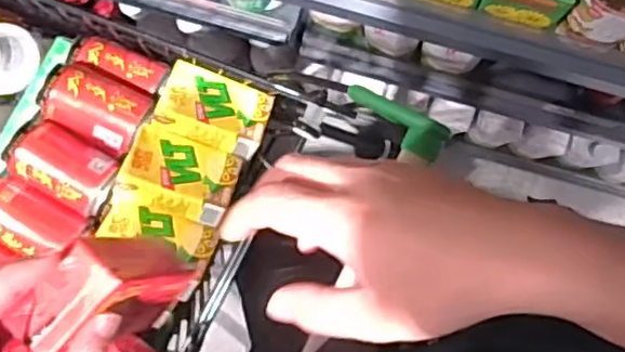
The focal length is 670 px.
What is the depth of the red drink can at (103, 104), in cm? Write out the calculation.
Endpoints: (48, 81), (138, 129)
Physical size: about 11.3 cm
Size in pixels = sqrt((138 - 48)^2 + (129 - 81)^2) = 102 px
Depth = focal length * physical size / size in pixels = 670 * 11.3 / 102 = 74.2 cm
